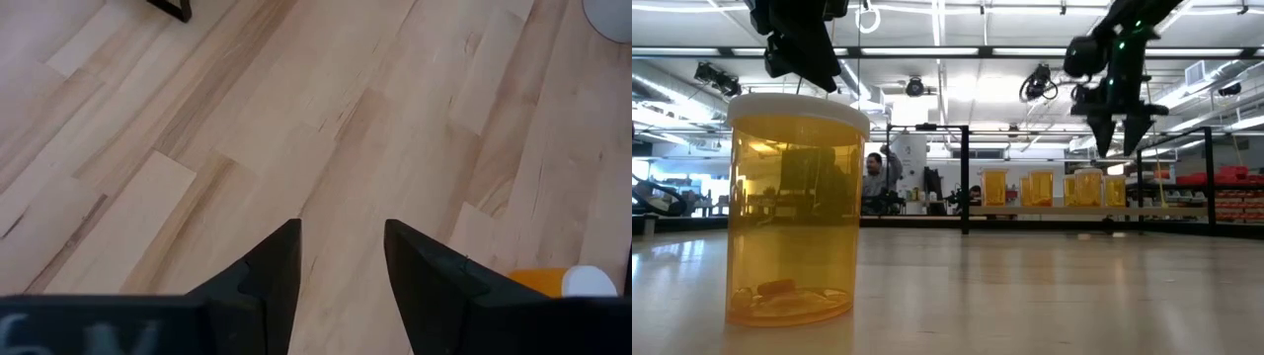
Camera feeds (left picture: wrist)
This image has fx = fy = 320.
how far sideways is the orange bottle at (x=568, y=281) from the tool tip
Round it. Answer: Right by 19 cm
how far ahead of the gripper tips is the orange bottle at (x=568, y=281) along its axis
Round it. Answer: 11 cm
